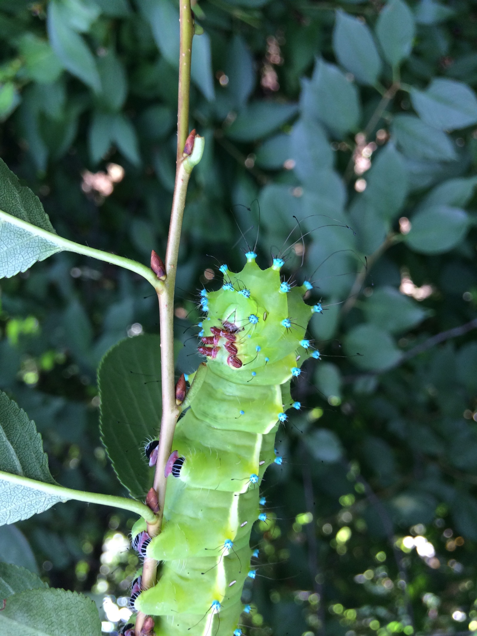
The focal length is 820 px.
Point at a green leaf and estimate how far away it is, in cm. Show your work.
Pixel: (131, 408)
Edge pixels: (131, 495), (132, 338)
Size in the image = √((132 - 131)² + (495 - 338)²) = 157 px
True size ≈ 3.0 cm
Distance = focal length · true size / size in the image = 820 · 3.0 / 157 = 15.7 cm
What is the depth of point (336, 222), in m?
0.236
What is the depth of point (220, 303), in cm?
15.4
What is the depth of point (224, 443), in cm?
15.8
